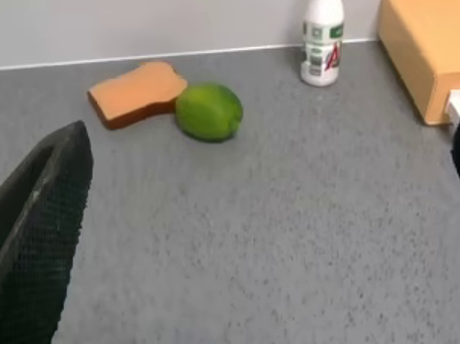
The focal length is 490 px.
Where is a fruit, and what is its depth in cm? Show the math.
Position in the image: (207, 103)
Opposite edges: (175, 112), (242, 112)
Size in the image = 242 - 175 = 67 px
Physical size ~ 7.9 cm
Depth = focal length * physical size / size in the image = 490 * 7.9 / 67 = 57.8 cm
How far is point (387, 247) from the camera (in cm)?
46.3
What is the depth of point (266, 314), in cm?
41.9
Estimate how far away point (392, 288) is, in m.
0.43
